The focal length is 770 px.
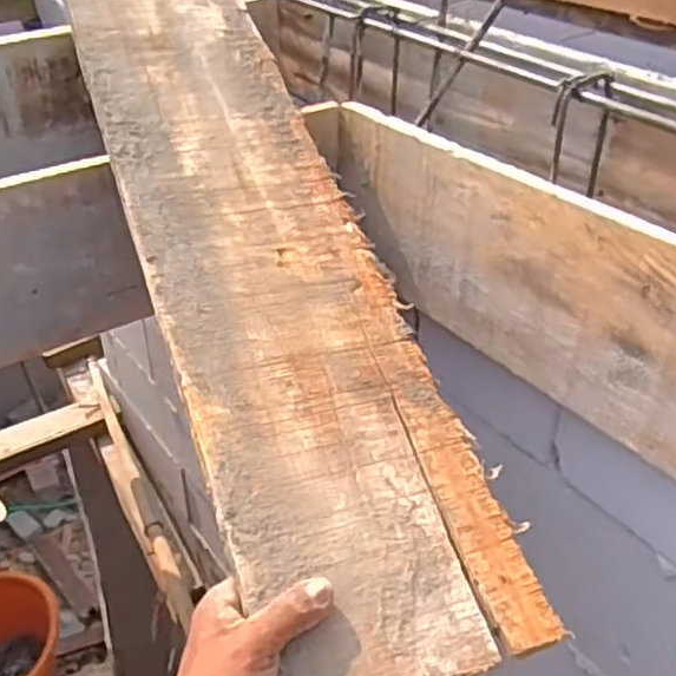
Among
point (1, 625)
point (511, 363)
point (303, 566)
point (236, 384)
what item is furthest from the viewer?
point (1, 625)

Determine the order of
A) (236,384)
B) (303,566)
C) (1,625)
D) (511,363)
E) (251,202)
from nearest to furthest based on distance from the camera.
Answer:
(303,566) → (236,384) → (251,202) → (511,363) → (1,625)

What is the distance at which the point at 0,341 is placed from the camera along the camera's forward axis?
0.691 m

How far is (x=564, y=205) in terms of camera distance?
58.0 cm

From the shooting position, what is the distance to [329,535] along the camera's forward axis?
47.9 cm

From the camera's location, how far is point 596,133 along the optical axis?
0.637 m

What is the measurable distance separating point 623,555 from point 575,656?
0.172 meters

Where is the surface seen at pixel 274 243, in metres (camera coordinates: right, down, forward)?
(-0.050, -0.074, 0.601)

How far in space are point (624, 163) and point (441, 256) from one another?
0.578 ft

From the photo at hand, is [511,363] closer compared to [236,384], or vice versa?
[236,384]

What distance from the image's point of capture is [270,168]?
0.650 metres

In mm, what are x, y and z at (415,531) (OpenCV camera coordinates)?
(49, 123, 491)

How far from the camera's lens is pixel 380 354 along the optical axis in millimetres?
566

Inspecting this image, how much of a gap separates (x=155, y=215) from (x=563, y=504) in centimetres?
45.9

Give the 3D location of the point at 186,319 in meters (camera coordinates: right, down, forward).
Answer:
(-0.107, -0.013, 0.543)

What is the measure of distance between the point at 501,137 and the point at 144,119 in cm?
33.2

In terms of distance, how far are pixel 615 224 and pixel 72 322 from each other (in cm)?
48.3

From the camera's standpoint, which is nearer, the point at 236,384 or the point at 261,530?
the point at 261,530

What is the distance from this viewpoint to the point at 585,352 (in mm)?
610

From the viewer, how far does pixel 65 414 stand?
2057 millimetres

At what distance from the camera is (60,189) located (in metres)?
0.654

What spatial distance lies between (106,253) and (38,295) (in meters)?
0.073

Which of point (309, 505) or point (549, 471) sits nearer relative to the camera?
point (309, 505)
